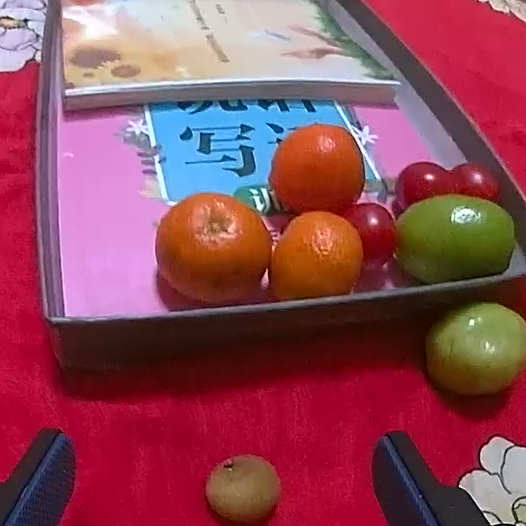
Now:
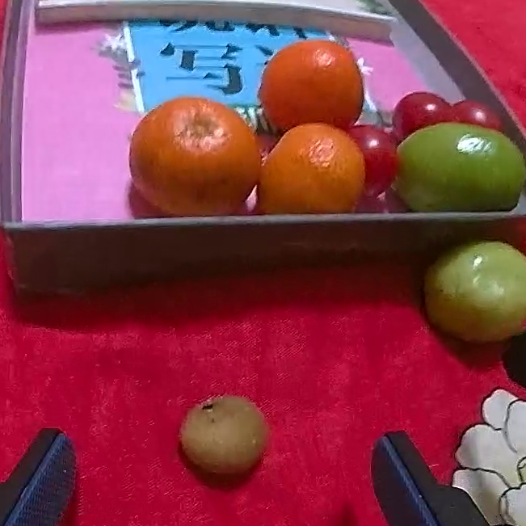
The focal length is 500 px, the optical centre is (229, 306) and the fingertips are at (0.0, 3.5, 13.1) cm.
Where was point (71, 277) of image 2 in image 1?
[109, 356]
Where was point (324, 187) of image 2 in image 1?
[325, 272]
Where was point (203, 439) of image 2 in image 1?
[224, 493]
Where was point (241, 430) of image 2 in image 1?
[257, 484]
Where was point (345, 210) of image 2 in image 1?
[345, 291]
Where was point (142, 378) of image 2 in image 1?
[173, 443]
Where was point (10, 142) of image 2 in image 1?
[50, 241]
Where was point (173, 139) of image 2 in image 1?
[192, 235]
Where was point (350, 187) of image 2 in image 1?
[349, 269]
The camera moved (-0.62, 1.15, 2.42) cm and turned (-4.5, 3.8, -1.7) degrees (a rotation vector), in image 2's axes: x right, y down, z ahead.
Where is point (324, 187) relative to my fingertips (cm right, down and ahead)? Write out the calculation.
Same point in image 1: (325, 272)
Lens distortion: too large to triangulate
Depth by eye ≈ 14.4 cm
Right of the camera ≈ 2.8 cm
Down from the camera ≈ -3.6 cm
From the fingertips = (right, down, depth) − fingertips = (2.8, -3.6, 14.4) − (0.0, 3.5, 13.1) = (2.8, -7.1, 1.3) cm
Would the fingertips close on that exact spot? no
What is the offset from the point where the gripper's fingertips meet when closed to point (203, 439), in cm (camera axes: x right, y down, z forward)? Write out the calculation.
Same point in image 1: (224, 493)
Lens distortion: small
Without the rotation = (224, 493) rotated by (4.5, -3.8, 1.7) degrees = (186, 449)
Disparity in x = 186 − 203 = -17 px
Pixels from centre = 186 − 229 = -43 px
Depth = (focal length × move right − pixels from centre × move ahead) ÷ disparity = (500 × (-0.62) − (-43) × 2.42) ÷ (-17) = (-310 − (-104.06)) ÷ (-17) = -205.94 ÷ (-17) = 12.1 cm
Right of the camera = (x − centre x) × depth ÷ focal length = (203 − 229) × 12.1 ÷ 500 = -0.6 cm
Down from the camera = (y − centre y) × depth ÷ focal length = (439 − 306) × 12.1 ÷ 500 = 3.2 cm
From the fingertips = (right, down, depth) − fingertips = (-0.6, 3.2, 12.1) − (0.0, 3.5, 13.1) = (-0.6, -0.3, -1.0) cm
Would the fingertips close on that exact spot? yes
